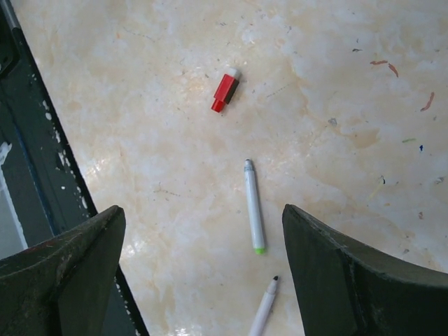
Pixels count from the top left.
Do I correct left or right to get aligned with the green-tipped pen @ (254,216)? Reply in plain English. To line up with the green-tipped pen @ (254,216), the gripper must shift right.
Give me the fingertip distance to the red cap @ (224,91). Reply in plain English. From the end effector fingertips to the red cap @ (224,91) it is 0.152 m.
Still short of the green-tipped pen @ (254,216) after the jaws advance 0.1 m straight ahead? nope
